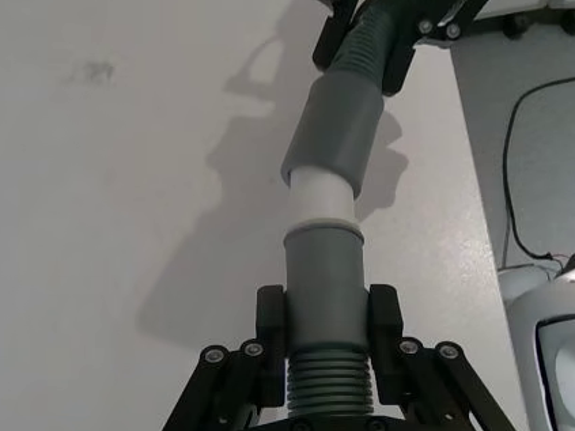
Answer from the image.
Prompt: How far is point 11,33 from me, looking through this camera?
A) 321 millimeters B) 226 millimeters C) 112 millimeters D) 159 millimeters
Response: A

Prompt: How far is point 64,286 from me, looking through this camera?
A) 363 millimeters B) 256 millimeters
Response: B

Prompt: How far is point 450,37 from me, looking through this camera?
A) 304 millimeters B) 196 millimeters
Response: B

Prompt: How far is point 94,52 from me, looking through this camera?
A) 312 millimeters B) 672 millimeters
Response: A

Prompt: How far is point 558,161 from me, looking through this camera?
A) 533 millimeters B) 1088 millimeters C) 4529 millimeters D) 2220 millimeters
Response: B

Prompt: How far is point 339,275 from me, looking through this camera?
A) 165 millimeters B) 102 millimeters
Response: A

